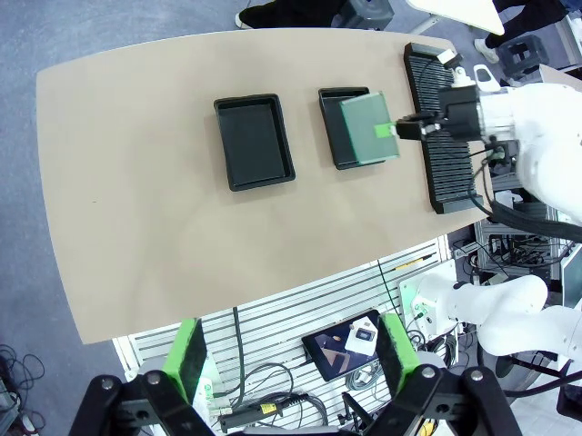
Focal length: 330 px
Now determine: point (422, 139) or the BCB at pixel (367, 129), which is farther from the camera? Farther: the BCB at pixel (367, 129)
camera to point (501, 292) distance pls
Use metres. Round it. Its depth is about 0.72 metres.
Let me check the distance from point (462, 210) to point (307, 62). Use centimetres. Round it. The distance is about 56 centimetres.
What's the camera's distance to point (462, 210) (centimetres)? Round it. The camera is 81 centimetres from point (462, 210).
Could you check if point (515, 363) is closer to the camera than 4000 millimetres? Yes
